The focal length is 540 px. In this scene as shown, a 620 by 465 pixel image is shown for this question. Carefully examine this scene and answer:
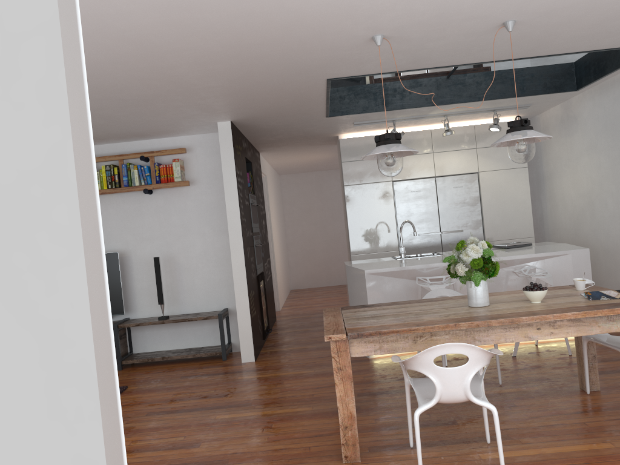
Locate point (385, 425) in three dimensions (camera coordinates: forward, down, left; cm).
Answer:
(350, 126, -50)

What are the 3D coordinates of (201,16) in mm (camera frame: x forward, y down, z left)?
(2843, -1143, 572)

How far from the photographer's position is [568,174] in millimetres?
6405

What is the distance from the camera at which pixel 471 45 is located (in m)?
3.80

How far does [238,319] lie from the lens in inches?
220

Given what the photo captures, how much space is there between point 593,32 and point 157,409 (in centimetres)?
433

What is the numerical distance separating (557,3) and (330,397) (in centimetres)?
311

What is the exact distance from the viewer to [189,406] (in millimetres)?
4310

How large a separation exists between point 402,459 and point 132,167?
4.36 m

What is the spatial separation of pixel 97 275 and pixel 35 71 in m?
0.44

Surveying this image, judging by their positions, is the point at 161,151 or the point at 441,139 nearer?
the point at 161,151

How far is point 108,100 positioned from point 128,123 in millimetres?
897

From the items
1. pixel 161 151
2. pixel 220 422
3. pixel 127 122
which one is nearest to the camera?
pixel 220 422

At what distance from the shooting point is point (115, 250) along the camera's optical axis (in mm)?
6148

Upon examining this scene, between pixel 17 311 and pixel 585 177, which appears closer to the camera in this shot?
pixel 17 311

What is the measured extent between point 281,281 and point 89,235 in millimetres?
8568

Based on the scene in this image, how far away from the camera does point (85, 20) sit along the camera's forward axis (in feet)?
9.02

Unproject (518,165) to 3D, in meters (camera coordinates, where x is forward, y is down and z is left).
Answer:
(6.98, -0.87, -2.71)

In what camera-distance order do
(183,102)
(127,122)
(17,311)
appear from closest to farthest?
(17,311), (183,102), (127,122)

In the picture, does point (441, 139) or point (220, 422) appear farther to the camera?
point (441, 139)

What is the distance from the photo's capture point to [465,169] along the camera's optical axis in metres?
6.99

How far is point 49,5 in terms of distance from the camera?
111 centimetres

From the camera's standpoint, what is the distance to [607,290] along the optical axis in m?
3.30
